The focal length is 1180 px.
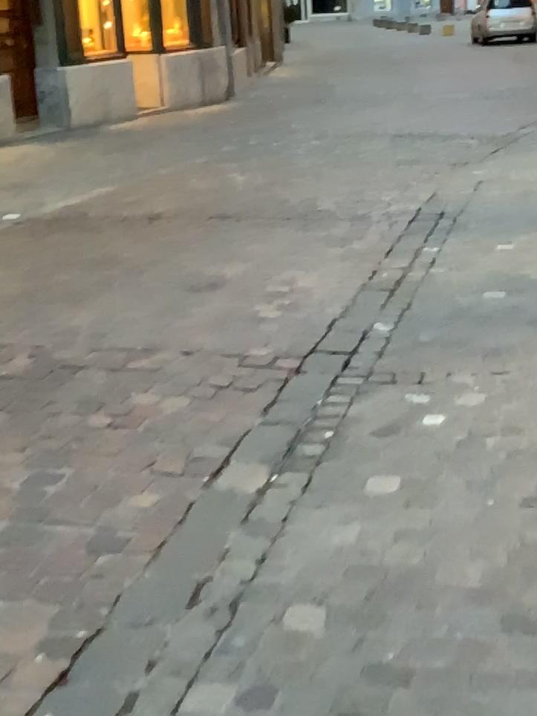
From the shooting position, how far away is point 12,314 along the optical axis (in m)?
4.95

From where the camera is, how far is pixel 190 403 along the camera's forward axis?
3.94 meters

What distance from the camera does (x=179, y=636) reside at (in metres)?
2.56

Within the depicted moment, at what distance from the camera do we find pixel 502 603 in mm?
2556

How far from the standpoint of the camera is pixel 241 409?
3.88m

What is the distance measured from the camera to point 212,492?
10.7ft

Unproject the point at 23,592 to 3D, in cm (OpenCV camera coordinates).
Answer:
(-55, 53, 278)

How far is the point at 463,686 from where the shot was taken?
2279 mm

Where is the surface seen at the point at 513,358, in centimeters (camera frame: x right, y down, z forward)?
(88, 0, 420)

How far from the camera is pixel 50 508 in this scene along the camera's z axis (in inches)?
126

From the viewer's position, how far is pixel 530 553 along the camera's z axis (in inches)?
109

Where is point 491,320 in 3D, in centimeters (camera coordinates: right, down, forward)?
(90, -15, 469)
